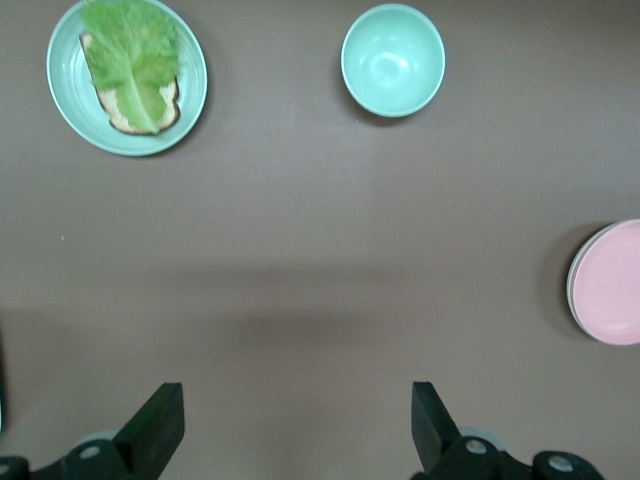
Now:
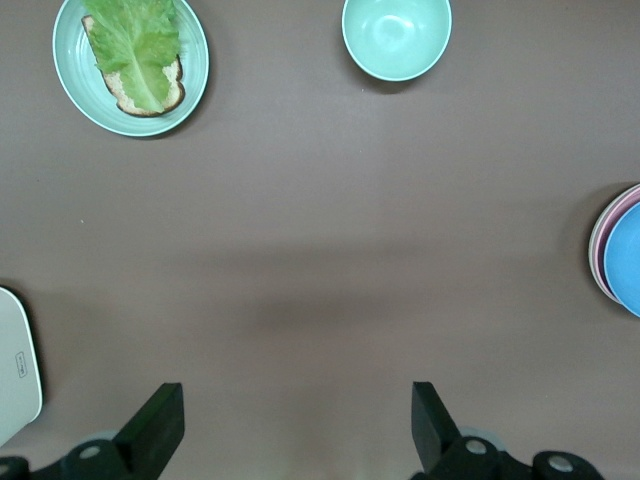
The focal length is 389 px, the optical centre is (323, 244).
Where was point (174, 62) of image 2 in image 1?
[171, 83]
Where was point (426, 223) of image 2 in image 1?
[413, 254]
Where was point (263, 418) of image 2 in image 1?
[241, 447]
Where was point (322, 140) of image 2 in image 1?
[315, 168]
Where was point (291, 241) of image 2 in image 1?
[279, 266]
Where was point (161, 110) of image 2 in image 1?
[156, 130]
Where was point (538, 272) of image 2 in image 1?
[519, 305]
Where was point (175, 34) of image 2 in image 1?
[175, 57]
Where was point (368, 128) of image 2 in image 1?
[361, 159]
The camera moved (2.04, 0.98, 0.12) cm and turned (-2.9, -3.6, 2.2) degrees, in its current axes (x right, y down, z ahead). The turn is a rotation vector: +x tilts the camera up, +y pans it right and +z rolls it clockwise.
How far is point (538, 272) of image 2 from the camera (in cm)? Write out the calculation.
In image 1: (519, 305)
Lens distortion: small
Corrected for the turn = (519, 305) rotated by (2.9, 3.6, -2.2) degrees = (551, 278)
Shift in x = 551 − 538 = 13 px
Pixels from centre = 551 − 323 = 228 px
Depth = (focal length × move right − pixels from centre × move ahead) / shift = (389 × 2.04 − 228 × 0.12) / 13 = (793.56 − 27.36) / 13 = 766.2 / 13 = 58.9 cm
